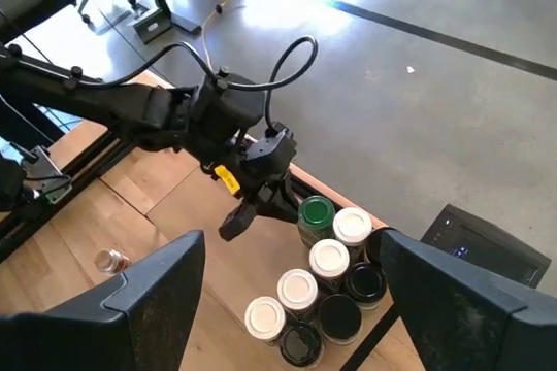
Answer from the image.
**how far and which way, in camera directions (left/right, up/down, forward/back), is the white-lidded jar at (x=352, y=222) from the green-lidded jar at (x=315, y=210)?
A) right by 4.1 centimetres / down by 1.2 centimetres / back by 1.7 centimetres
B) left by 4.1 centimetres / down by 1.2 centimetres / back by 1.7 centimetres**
A

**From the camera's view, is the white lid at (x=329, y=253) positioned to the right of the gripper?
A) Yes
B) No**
A

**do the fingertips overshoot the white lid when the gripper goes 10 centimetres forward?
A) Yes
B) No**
B

